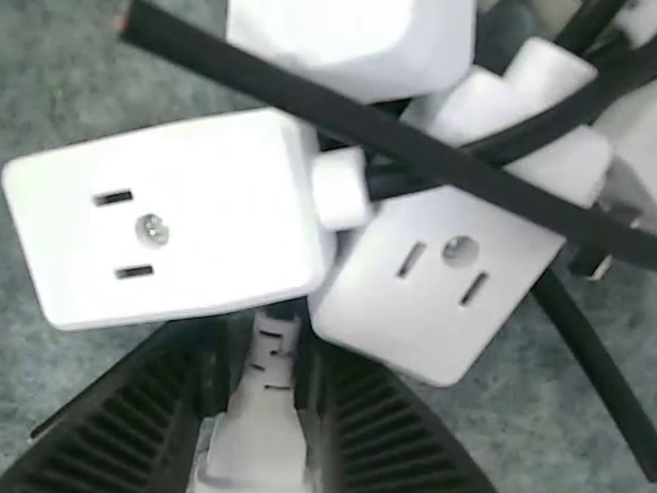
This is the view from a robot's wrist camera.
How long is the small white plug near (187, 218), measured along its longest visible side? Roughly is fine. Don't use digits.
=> Forty-eight millimetres.
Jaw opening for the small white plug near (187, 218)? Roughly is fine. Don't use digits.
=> Thirty millimetres.
